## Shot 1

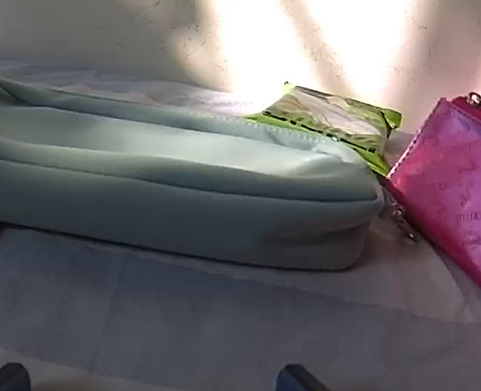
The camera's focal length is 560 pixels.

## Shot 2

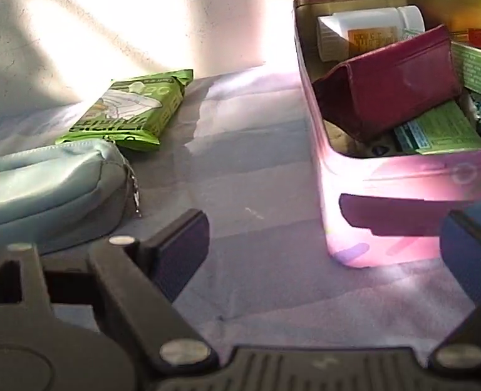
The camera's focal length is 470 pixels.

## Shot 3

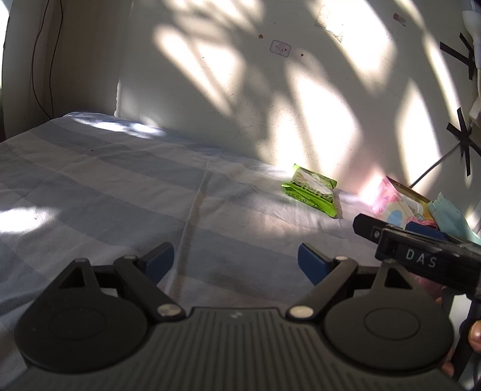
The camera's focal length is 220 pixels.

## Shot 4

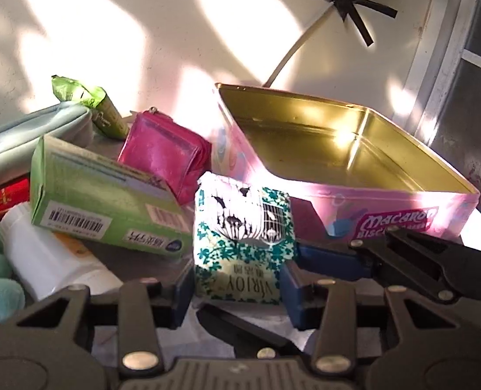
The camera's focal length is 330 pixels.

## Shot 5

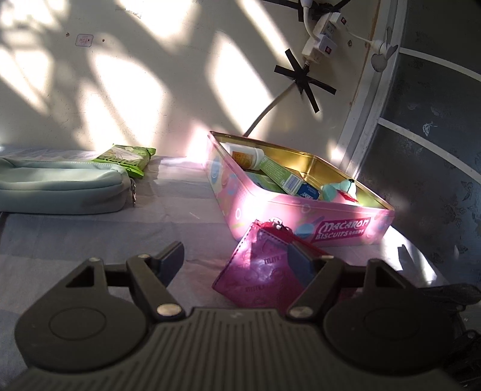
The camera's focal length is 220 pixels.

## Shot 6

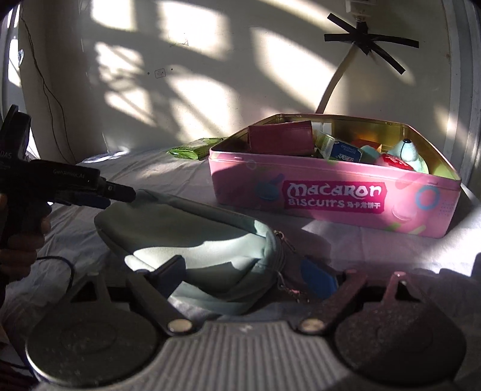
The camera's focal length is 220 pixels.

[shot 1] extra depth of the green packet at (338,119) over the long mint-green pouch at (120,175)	0.144 meters
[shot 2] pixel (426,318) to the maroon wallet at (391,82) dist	0.152 meters
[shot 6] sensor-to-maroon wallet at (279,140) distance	0.324 meters
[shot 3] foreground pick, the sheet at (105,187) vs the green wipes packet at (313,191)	the sheet
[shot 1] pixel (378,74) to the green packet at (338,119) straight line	0.111 meters
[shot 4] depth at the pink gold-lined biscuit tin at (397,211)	0.297 meters
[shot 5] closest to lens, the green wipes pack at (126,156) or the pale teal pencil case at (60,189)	the pale teal pencil case
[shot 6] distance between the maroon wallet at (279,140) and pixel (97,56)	0.670 meters
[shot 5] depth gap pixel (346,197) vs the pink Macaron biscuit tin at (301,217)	0.122 meters
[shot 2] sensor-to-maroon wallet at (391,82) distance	0.284 meters
